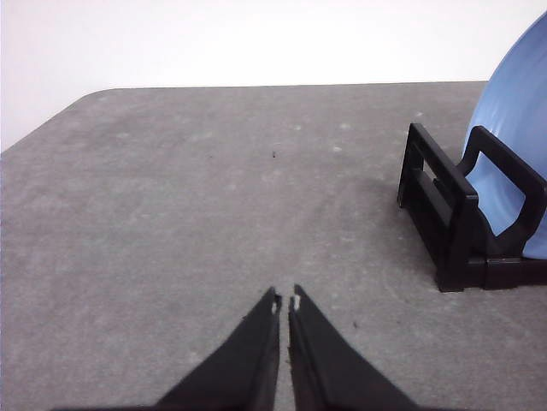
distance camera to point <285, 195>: 15.4 in.
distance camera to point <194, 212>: 14.6 in.
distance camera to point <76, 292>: 11.3 in.
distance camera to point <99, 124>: 22.6 in.
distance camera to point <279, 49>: 26.5 in.
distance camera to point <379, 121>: 21.5 in.
